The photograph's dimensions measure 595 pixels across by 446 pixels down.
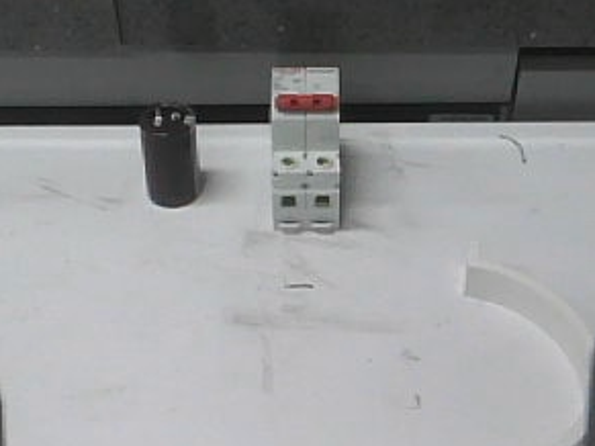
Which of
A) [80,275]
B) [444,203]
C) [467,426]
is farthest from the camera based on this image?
[444,203]

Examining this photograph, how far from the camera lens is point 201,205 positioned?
0.55 m

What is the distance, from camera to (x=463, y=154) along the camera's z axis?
58.2 centimetres

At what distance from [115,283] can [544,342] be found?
0.693ft

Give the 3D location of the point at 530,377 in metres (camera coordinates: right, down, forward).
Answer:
(0.106, 0.070, 0.464)

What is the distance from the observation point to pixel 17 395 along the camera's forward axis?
1.503ft

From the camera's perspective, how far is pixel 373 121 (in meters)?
0.61

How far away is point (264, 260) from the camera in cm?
52.0

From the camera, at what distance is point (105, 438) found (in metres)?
0.44

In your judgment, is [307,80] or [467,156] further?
[467,156]

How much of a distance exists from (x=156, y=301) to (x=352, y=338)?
3.90 inches

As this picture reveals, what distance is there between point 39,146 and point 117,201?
7.2 centimetres

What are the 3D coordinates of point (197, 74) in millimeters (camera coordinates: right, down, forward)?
(-59, -88, 591)

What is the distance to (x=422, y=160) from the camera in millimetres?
577

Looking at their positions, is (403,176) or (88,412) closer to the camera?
(88,412)

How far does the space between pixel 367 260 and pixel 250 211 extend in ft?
0.24

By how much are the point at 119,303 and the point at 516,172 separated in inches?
9.16

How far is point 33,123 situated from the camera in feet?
2.01

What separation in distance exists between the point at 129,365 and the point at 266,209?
123 mm

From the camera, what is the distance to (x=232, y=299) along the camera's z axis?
1.639ft

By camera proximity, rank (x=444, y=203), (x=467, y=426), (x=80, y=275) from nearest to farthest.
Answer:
(x=467, y=426)
(x=80, y=275)
(x=444, y=203)

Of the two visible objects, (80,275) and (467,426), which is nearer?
(467,426)

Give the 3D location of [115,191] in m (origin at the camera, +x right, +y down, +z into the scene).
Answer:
(-0.102, -0.018, 0.560)
